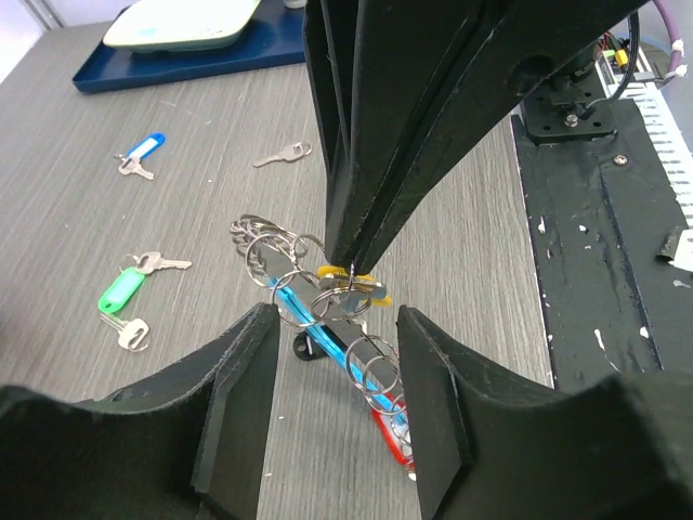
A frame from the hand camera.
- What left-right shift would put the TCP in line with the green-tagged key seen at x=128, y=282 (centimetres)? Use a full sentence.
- Relative to the jaws, the side-to-side position of the green-tagged key seen at x=128, y=282 is 18.3 centimetres to the left.
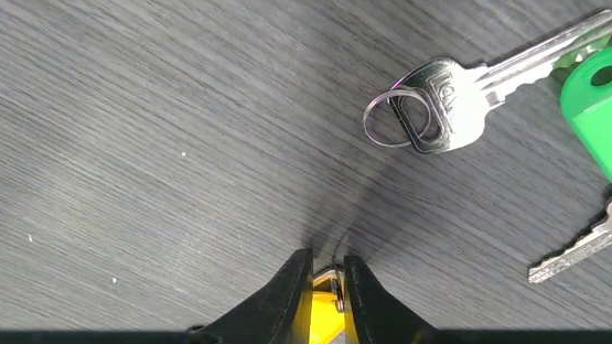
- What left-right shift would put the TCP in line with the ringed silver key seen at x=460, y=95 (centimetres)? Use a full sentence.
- Relative to the jaws, the side-to-side position of the ringed silver key seen at x=460, y=95 is 3.4 centimetres to the right.
